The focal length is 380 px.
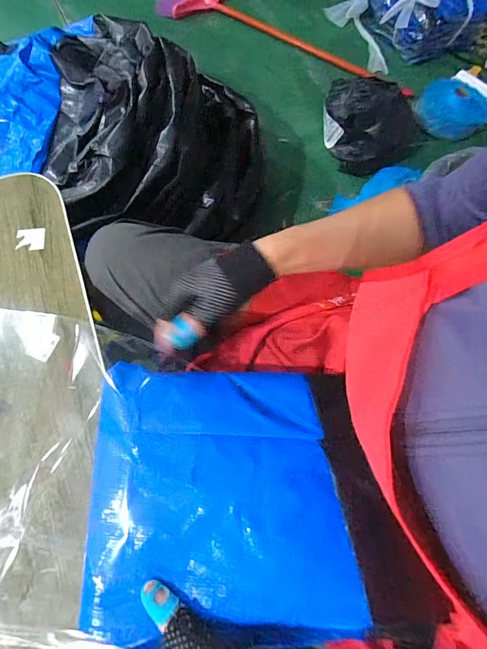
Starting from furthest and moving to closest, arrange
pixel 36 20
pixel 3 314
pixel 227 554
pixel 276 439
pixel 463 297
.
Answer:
pixel 36 20, pixel 3 314, pixel 276 439, pixel 227 554, pixel 463 297

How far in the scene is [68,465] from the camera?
14.36 inches

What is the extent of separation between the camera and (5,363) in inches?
15.06

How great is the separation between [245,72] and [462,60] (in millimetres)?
833

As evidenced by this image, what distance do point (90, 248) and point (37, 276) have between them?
0.230ft

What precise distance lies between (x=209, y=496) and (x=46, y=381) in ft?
0.66

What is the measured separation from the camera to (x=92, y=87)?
2.477 feet

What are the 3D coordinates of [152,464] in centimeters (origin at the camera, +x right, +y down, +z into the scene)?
(-8.0, 11.1, 33.1)

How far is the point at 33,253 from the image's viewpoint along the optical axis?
0.42m

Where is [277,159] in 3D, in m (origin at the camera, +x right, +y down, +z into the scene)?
(0.088, -0.476, 1.040)

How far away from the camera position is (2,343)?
1.266ft

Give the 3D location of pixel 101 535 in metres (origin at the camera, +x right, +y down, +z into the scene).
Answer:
(-0.120, 0.165, 0.327)

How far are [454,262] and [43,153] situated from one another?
0.84m

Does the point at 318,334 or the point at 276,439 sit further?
the point at 318,334

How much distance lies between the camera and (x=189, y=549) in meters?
0.32

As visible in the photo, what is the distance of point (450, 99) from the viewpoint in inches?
46.93

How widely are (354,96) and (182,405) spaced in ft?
3.19

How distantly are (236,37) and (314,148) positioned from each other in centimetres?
56.3

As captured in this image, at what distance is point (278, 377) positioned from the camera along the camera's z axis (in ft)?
1.29

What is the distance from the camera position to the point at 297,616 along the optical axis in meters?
0.30

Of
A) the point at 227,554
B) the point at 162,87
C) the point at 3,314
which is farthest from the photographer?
the point at 162,87

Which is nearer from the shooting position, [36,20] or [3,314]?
[3,314]

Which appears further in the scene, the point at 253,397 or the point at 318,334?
the point at 318,334
